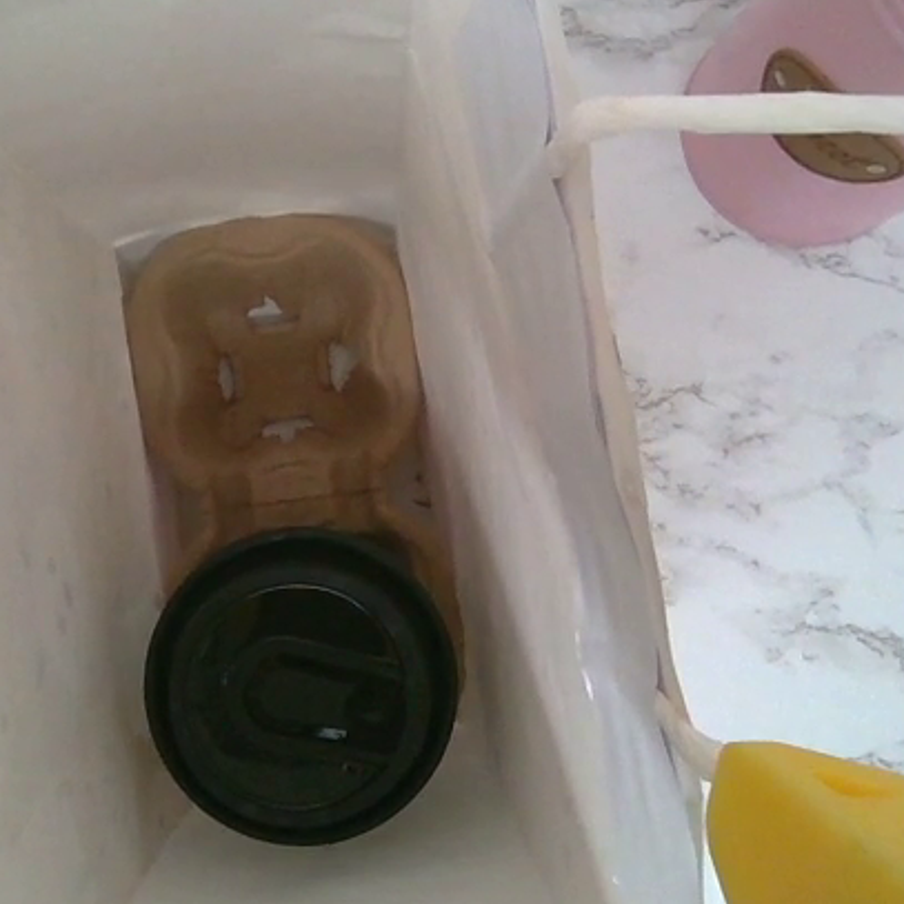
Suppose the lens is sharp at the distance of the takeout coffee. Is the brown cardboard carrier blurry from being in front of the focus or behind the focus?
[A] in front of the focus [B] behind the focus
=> B
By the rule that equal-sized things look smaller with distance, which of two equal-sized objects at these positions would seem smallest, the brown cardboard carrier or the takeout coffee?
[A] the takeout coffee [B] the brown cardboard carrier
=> B
